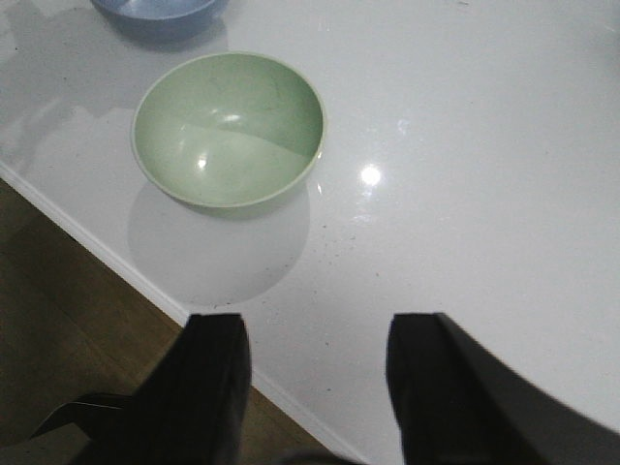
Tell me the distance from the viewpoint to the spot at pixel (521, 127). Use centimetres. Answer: 40.8
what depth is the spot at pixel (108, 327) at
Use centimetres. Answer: 110.5
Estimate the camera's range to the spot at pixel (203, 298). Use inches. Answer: 13.2
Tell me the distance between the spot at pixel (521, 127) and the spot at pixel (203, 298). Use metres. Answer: 0.297
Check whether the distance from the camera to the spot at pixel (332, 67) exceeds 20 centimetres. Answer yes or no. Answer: yes
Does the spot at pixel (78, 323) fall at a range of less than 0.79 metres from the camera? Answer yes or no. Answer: no
